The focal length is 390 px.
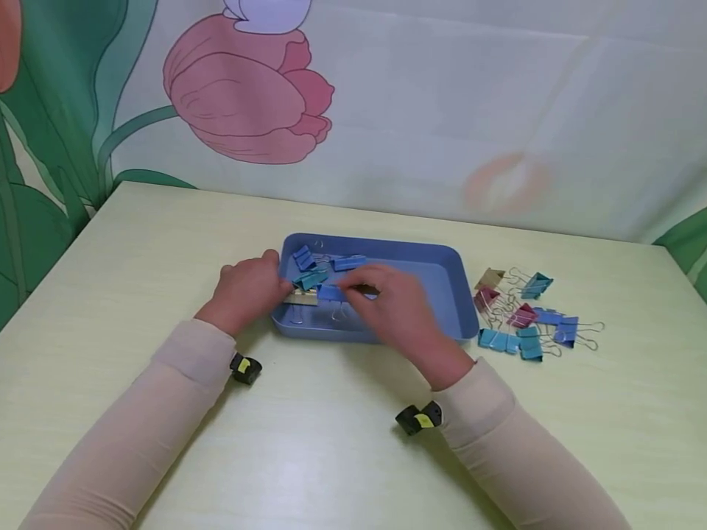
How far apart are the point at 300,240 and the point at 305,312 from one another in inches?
5.60

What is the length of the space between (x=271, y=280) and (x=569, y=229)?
567 mm

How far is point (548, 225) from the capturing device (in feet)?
2.386

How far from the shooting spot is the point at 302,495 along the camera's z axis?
1.275 feet

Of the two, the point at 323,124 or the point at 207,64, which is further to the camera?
the point at 323,124

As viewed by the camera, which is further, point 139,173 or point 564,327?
point 139,173

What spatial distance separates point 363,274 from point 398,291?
4.7 centimetres

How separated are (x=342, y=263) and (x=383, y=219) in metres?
0.159

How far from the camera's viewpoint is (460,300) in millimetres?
579

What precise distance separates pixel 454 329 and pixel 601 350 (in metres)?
0.208

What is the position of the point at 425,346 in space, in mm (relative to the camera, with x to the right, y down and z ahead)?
(68, 87, 381)

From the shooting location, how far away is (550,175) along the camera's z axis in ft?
2.153

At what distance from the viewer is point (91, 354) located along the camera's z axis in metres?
0.460

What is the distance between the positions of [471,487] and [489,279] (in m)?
0.301

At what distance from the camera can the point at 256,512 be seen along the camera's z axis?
37.5 centimetres

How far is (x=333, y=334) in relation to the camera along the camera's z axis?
1.618 feet

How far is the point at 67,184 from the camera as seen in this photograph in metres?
0.563

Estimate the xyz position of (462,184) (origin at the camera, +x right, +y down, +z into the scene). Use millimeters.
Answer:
(181, -151, 665)

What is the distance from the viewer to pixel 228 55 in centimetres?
49.7

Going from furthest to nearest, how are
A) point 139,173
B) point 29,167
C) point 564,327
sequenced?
point 139,173
point 564,327
point 29,167

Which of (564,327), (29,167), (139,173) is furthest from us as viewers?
(139,173)

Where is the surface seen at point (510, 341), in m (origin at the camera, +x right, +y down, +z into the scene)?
(0.212, 0.115, 0.544)

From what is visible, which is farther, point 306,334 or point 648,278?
point 648,278
